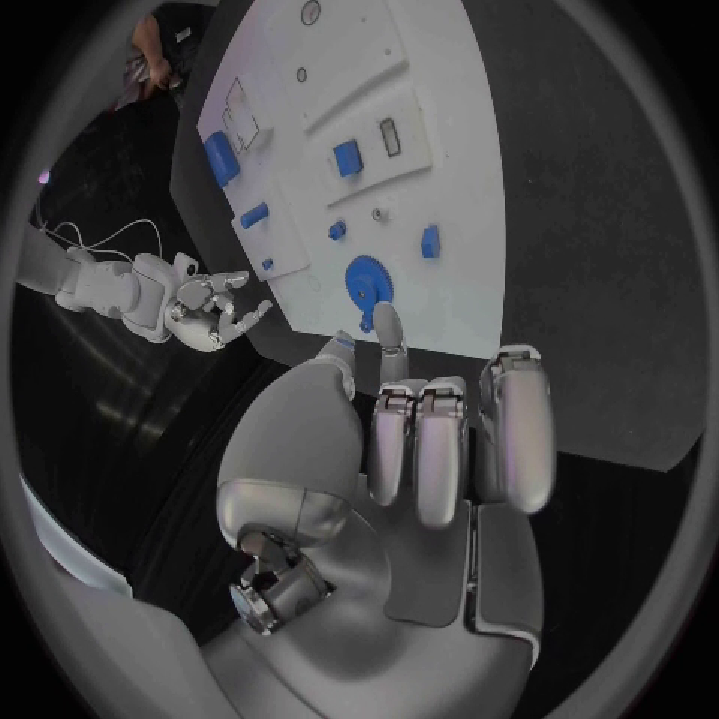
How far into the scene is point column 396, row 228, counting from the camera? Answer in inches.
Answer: around 6.9 in
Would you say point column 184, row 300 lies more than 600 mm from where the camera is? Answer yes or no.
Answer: no
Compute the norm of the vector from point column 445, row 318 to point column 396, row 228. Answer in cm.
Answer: around 9.0 cm
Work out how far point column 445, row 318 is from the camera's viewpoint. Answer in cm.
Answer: around 20.5 cm
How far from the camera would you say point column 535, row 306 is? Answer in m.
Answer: around 0.142 m
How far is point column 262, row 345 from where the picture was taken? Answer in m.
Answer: around 0.611 m
